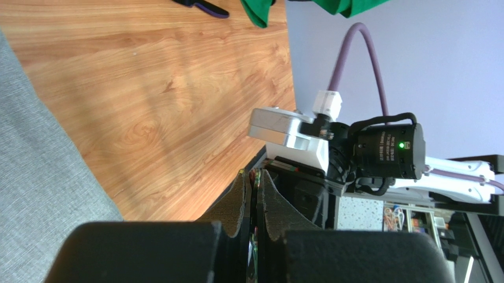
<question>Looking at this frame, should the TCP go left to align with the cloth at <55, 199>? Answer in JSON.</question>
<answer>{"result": true}</answer>
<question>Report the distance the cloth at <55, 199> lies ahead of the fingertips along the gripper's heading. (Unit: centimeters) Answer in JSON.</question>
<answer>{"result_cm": 1.1}</answer>
